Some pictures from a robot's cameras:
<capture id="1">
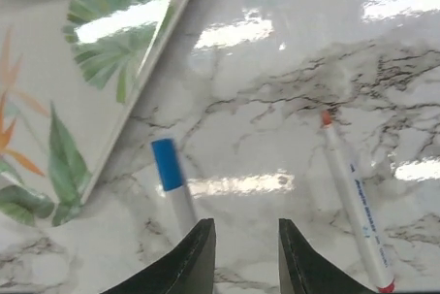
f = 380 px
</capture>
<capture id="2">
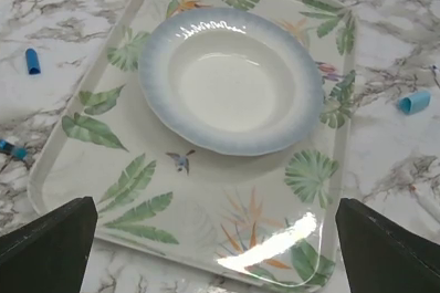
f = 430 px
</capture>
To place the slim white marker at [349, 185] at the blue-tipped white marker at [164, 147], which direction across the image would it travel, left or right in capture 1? Left.
